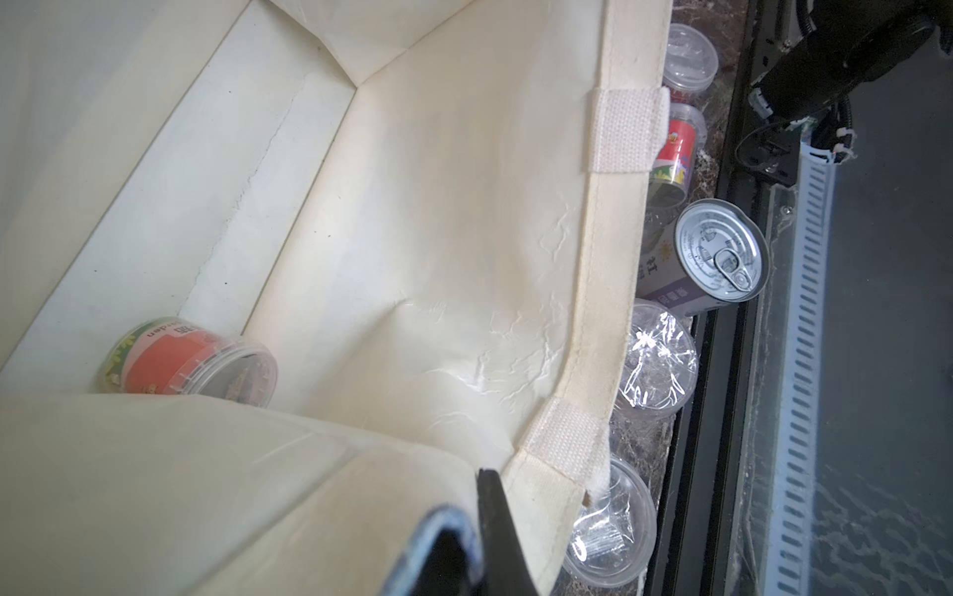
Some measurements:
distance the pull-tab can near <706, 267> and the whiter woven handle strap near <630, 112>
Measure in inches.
~5.8 in
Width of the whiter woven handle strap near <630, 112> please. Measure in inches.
~1.3 in
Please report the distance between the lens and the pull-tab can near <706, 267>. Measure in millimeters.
~237 mm
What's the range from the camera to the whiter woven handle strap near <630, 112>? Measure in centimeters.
~14.2 cm
